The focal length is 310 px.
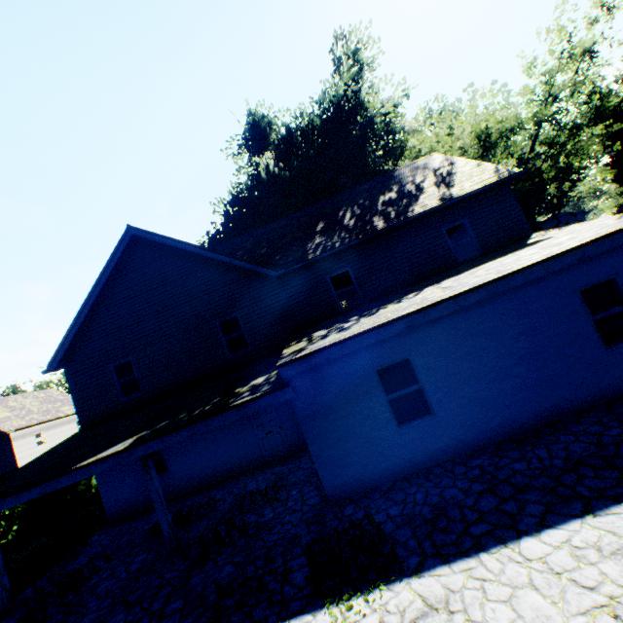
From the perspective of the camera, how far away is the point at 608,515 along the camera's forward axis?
4.14 meters

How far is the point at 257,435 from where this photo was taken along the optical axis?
41.3ft

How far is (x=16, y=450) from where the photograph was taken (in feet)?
96.9

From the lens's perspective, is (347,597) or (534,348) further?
(534,348)

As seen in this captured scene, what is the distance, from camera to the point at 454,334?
7.37 m

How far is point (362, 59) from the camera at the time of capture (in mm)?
24938

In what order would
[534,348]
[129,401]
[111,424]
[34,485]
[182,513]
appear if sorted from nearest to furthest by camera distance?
[534,348] < [34,485] < [182,513] < [111,424] < [129,401]

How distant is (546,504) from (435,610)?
2.38 meters

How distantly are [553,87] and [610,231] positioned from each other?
55.8 ft

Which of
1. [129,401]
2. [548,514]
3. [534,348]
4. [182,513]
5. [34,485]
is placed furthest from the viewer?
[129,401]

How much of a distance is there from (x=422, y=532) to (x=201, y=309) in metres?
11.0

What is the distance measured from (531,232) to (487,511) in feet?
36.6

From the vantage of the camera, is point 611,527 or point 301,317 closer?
point 611,527

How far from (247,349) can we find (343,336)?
20.6 feet

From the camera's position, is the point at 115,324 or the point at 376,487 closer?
the point at 376,487

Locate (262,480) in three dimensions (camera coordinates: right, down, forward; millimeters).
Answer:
(-1683, 5782, 10664)

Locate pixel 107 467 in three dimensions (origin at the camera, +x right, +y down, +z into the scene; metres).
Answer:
(-5.13, 3.93, 7.84)

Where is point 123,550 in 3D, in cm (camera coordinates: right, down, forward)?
(-567, 720, 938)

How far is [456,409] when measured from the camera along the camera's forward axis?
722 cm

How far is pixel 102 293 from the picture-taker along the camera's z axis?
13.7 meters

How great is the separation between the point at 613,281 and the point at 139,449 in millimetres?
12129

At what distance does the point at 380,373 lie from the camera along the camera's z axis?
7.70 meters

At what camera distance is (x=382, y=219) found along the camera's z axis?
43.3 ft
